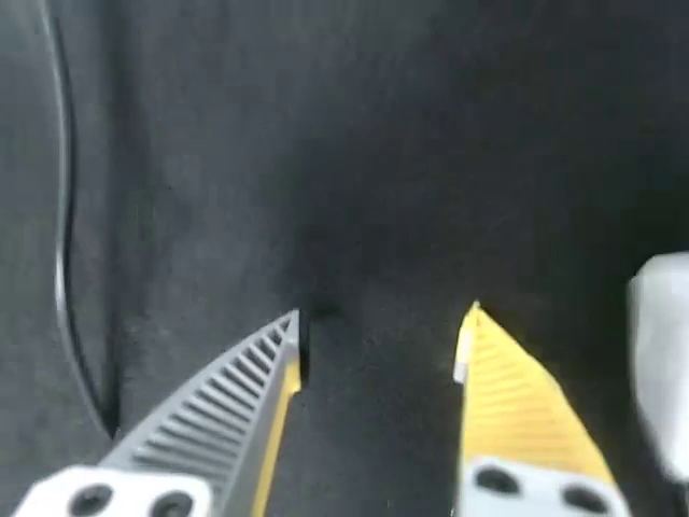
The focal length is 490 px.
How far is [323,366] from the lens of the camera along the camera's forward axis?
13.3cm

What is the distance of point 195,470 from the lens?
0.257 feet

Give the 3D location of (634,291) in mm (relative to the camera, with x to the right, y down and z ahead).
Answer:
(75, 10, 123)

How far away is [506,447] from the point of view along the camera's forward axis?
8.1cm

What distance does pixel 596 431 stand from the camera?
14.1 cm

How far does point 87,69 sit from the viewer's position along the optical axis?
0.11m

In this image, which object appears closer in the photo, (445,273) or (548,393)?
(548,393)

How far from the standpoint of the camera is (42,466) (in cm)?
14.4

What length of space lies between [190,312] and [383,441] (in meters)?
0.07

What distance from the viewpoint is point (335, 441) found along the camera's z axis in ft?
0.46

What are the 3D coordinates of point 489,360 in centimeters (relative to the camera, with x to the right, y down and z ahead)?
(3.4, 2.3, 10.5)

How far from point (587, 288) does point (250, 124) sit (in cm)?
9.4

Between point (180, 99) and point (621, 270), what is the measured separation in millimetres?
115

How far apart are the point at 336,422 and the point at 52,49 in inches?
4.56

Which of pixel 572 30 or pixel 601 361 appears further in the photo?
pixel 601 361

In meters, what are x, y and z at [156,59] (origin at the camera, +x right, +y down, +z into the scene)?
(-0.039, -0.042, 0.108)

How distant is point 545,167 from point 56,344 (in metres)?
0.13

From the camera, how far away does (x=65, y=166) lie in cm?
11.5

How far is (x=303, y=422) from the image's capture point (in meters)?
0.14

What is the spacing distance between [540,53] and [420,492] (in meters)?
0.12

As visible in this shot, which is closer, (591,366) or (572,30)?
(572,30)
